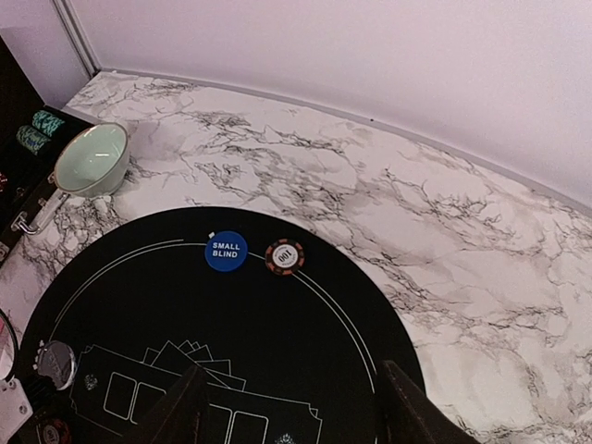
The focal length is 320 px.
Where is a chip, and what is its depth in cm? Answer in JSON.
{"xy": [284, 254], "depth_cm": 33.2}
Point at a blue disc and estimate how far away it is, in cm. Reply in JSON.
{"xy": [227, 250], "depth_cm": 34.9}
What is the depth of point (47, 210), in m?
0.399
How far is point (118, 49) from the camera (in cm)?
55.6
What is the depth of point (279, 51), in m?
0.437
